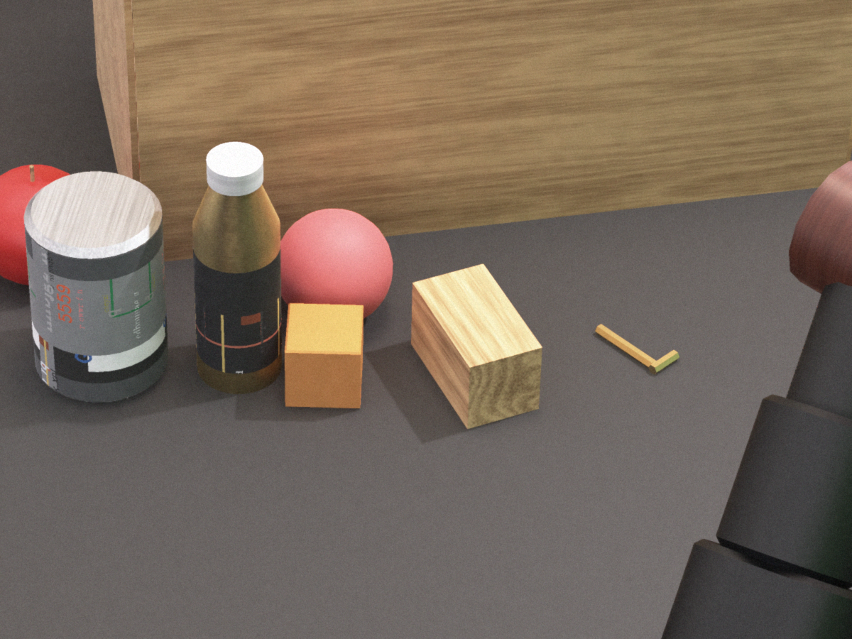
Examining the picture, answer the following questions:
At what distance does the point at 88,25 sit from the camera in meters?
2.05

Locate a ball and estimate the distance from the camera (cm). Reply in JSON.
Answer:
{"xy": [335, 261], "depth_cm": 178.9}

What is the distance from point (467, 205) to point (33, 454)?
12.24 inches

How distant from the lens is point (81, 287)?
1724 mm

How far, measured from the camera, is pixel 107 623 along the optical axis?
65.16 inches

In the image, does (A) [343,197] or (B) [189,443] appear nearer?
(B) [189,443]

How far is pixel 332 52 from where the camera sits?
180.4cm

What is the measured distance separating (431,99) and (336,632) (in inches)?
13.55

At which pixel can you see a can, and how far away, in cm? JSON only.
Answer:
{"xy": [97, 286], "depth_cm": 172.3}

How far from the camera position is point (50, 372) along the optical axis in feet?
5.83

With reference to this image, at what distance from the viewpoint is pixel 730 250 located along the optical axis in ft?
6.22

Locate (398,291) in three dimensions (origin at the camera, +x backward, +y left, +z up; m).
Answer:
(-1.860, 0.016, 0.016)

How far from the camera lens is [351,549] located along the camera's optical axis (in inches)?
66.90

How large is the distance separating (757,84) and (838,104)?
5.6 cm

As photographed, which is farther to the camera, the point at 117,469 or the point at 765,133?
the point at 765,133

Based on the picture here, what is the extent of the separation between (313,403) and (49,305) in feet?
0.51

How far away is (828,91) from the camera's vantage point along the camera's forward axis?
189.5cm

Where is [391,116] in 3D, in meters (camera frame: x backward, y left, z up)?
(-1.841, 0.020, 0.116)
